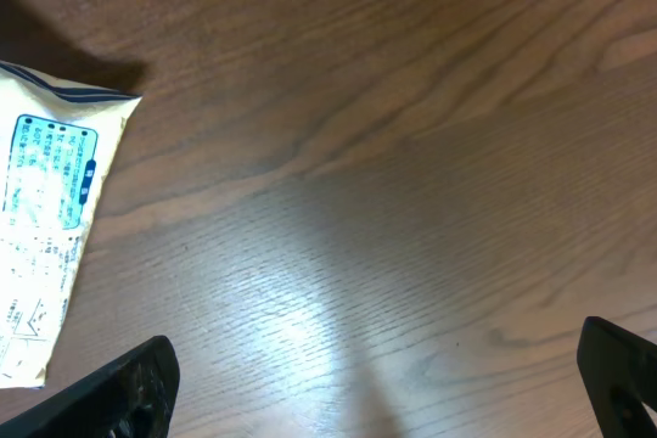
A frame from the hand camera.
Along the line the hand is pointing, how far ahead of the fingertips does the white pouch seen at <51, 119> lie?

0.125 meters forward.

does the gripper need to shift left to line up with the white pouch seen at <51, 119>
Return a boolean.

true

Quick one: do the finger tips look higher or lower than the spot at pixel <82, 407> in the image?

Higher.

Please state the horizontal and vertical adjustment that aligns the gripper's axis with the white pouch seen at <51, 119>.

0.158 meters left; 0.034 meters up.

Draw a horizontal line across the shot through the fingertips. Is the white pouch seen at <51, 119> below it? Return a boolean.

False.

